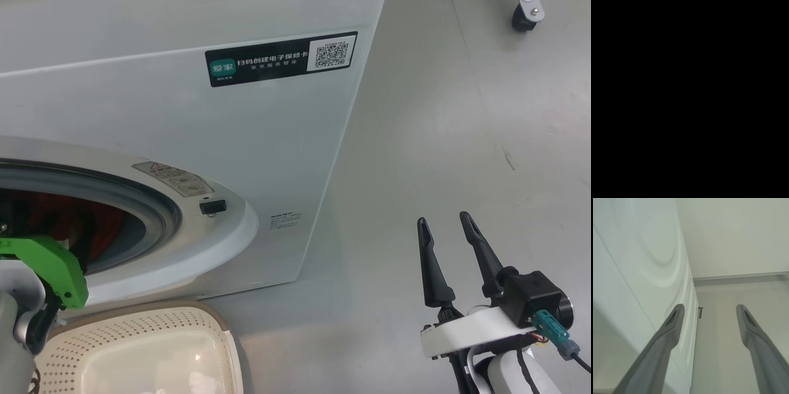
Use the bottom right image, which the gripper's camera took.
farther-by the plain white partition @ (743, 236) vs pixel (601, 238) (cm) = 51.8
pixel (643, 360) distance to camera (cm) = 6.3
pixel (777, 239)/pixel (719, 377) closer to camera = pixel (719, 377)
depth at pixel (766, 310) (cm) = 65.0
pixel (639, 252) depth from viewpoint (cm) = 22.9
